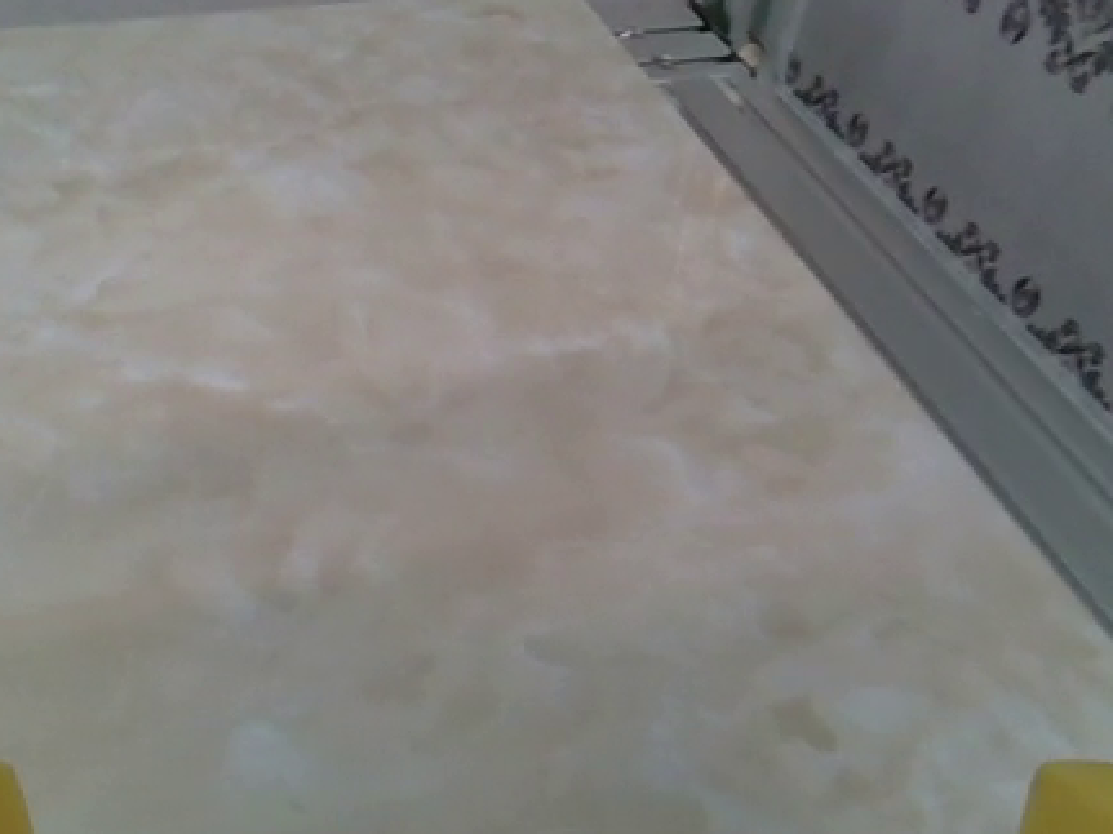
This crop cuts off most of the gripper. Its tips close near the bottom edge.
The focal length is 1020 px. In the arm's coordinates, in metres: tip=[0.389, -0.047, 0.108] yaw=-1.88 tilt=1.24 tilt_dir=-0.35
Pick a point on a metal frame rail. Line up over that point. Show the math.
Metal frame rail: pixel (990, 406)
Where the gripper would land: below the picture
Offset right in the picture ≈ 0.146 m
Offset up in the picture ≈ 0.170 m
Picture right, in the arm's axes = (cos(yaw), sin(yaw)) = (cos(-1.88), sin(-1.88)) = (-0.304, -0.953)
Picture up, in the arm's axes = (-sin(yaw), cos(yaw)) = (0.953, -0.304)
Move = offset right · picture right + offset up · picture up = 0.146 · (-0.304, -0.953) + 0.170 · (0.953, -0.304) = (0.118, -0.191) m
Goal = tip + move = (0.389, -0.047) + (0.118, -0.191) = (0.507, -0.238) m
Distance to move = √(0.118² + (-0.191)²) = 0.225 m
Lined up to begin with (within 0.02 m)? 0.225 ≥ 0.02, so no
